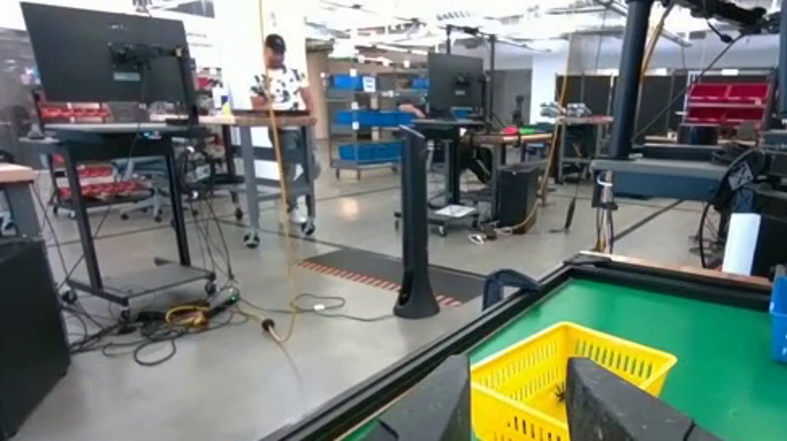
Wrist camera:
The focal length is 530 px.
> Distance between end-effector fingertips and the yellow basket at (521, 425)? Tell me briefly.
25.8 centimeters from the fingertips.
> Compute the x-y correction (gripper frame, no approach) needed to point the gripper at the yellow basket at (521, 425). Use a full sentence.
It's 2.2 centimeters right and 15.3 centimeters down in the gripper's frame.
